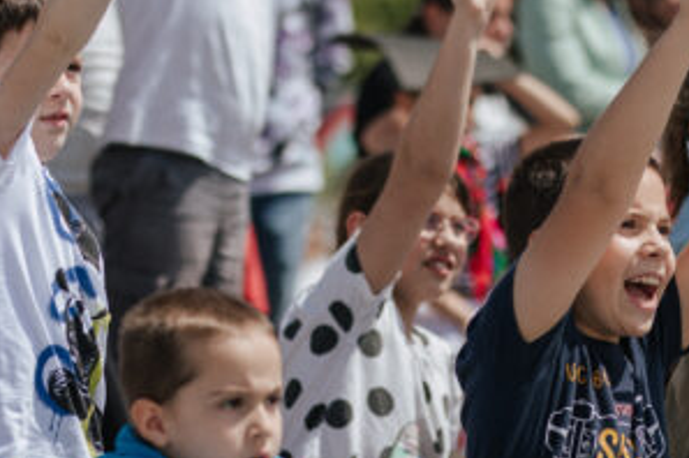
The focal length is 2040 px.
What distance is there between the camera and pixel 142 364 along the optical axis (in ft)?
10.9

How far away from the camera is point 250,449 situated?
10.7ft

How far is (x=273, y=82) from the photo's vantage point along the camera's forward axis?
697 centimetres

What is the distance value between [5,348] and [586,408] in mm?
1061

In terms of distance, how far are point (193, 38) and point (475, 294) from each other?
65.5 inches

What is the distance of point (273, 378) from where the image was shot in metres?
3.31

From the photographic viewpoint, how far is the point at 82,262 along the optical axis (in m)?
3.87

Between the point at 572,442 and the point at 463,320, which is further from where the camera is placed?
the point at 463,320

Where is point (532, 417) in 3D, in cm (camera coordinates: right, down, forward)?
(35, 35, 374)

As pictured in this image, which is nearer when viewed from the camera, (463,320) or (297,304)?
(297,304)

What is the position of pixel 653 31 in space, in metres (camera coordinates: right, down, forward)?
(1.16, -0.74, 7.62)

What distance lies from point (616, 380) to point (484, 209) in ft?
10.7

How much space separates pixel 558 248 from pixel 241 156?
230 cm

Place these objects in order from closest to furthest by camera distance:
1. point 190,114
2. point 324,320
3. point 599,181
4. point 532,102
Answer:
point 599,181 < point 324,320 < point 190,114 < point 532,102

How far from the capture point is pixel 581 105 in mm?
7056

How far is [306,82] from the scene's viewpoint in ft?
23.4

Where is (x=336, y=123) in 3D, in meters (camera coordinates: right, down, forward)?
(-0.05, -0.62, 12.07)

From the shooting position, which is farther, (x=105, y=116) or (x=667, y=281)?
(x=105, y=116)

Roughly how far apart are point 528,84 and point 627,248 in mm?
3187

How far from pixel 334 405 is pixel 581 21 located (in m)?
2.88

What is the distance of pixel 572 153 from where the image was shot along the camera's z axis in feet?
13.2

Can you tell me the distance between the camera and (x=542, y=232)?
3.67 metres

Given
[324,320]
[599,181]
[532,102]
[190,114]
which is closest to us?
[599,181]
